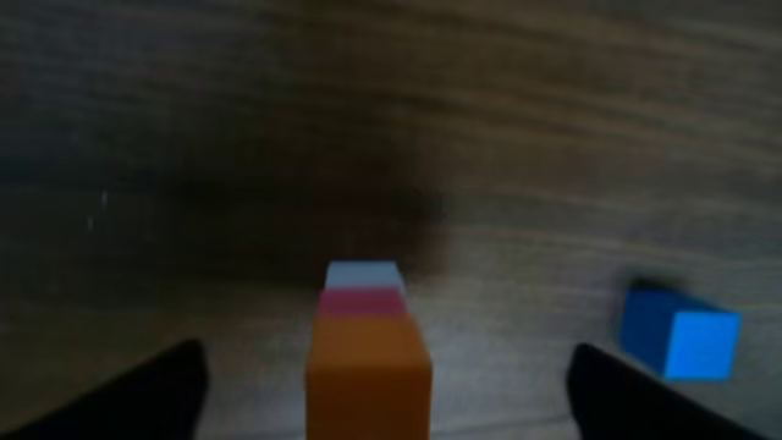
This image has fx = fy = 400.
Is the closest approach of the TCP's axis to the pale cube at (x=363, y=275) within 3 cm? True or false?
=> True.
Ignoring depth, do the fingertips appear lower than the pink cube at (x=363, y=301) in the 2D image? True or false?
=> True.
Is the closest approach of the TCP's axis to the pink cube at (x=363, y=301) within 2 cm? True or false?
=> True.
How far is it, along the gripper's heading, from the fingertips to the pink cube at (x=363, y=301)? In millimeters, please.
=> Roughly 21 mm.
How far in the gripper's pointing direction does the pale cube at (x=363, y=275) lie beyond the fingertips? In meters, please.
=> Roughly 0.045 m.
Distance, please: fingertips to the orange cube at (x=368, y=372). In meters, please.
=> Roughly 0.019 m.
